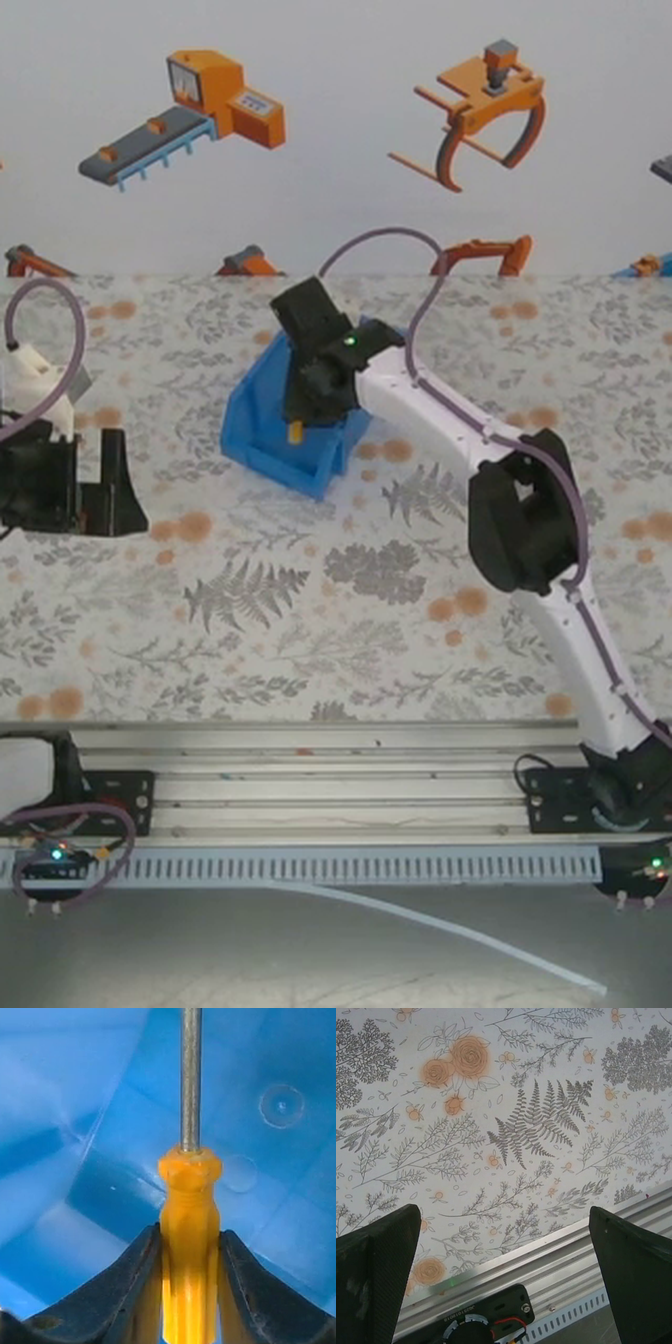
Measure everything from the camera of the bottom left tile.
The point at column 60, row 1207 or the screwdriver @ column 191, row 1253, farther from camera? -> the point at column 60, row 1207
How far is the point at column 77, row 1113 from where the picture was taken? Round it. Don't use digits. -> eighteen centimetres
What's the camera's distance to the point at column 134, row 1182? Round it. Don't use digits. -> twenty-one centimetres
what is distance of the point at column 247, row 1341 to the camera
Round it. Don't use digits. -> seven centimetres
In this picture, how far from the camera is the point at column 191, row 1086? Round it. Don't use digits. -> twelve centimetres
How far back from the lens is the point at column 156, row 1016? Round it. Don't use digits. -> eighteen centimetres
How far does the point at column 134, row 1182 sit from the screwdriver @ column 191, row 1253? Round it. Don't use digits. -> eight centimetres
